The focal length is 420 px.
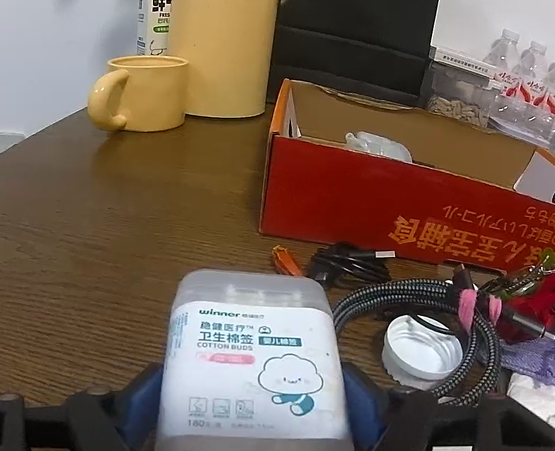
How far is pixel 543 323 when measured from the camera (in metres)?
0.183

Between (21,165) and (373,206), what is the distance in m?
0.315

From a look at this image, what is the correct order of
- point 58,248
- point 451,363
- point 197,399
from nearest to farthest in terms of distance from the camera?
point 197,399 → point 451,363 → point 58,248

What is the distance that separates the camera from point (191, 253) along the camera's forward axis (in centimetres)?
25.4

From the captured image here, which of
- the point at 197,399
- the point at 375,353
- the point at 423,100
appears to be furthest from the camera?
the point at 423,100

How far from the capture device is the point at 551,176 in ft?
1.341

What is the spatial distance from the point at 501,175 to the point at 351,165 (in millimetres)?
327

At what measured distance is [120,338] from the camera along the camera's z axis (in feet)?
0.605

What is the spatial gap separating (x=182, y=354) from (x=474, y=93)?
1.990 feet

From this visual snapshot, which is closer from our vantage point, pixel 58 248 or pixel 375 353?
pixel 375 353

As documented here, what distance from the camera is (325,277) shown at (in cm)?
23.1

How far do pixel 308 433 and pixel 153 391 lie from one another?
4.8 cm

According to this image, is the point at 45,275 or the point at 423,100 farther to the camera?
the point at 423,100

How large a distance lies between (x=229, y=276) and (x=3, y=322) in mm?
126

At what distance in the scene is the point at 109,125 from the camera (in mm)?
410

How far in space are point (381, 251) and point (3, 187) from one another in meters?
0.306

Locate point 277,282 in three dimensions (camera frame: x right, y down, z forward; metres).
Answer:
(0.000, 0.022, 0.159)

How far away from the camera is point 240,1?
449 millimetres

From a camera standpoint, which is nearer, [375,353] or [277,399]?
[277,399]

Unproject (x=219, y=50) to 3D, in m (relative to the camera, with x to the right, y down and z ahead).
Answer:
(-0.067, -0.214, 0.471)

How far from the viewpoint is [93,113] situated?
0.381m

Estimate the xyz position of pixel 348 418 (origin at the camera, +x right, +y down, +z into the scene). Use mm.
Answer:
(22, 56, 112)

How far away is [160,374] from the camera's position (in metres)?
0.123
